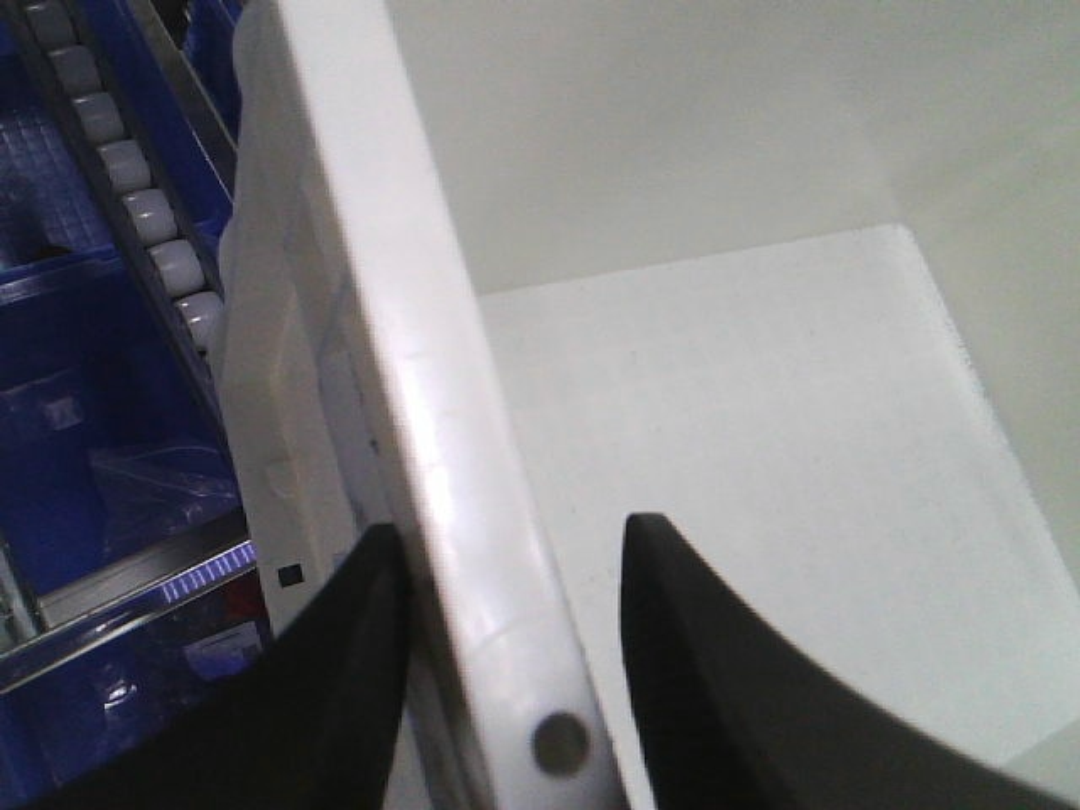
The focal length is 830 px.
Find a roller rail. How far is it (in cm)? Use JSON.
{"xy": [142, 205], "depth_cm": 48.8}
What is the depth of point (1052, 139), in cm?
36.7
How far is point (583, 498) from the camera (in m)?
0.340
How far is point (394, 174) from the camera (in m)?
0.109
